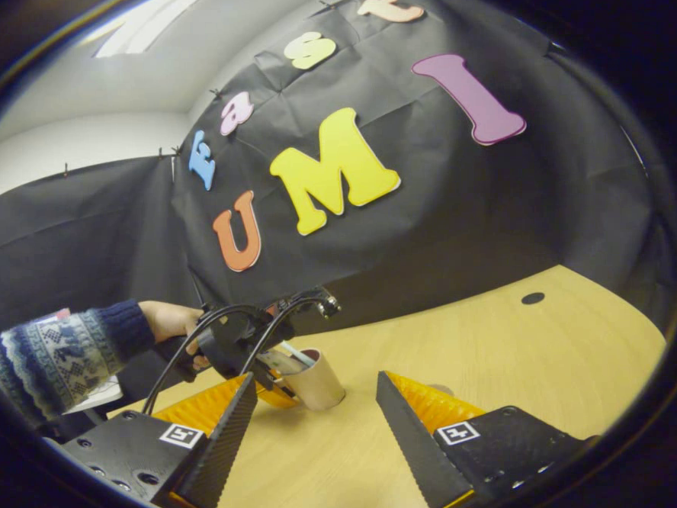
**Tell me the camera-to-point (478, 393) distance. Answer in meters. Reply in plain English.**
I'd estimate 0.235 m.

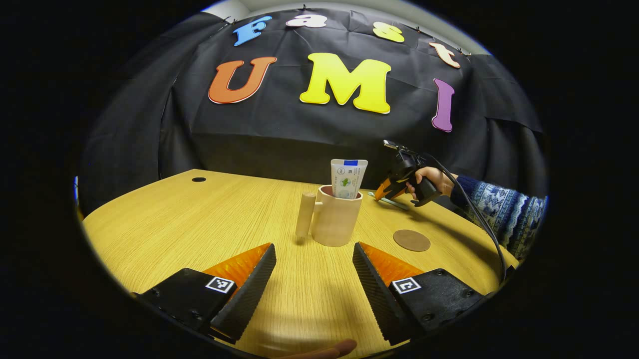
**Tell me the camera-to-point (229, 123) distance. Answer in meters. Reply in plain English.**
I'd estimate 0.469 m.

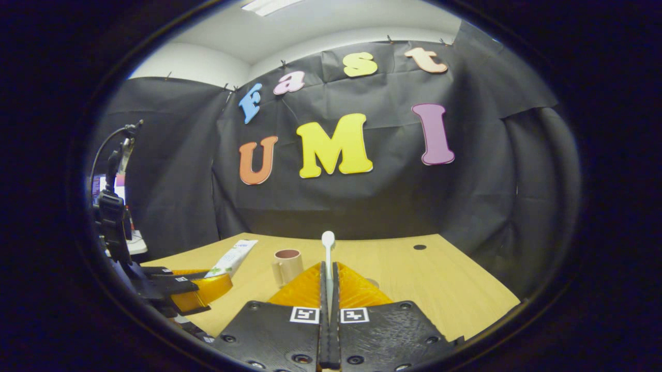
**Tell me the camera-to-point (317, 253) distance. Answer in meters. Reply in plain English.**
I'd estimate 0.657 m.

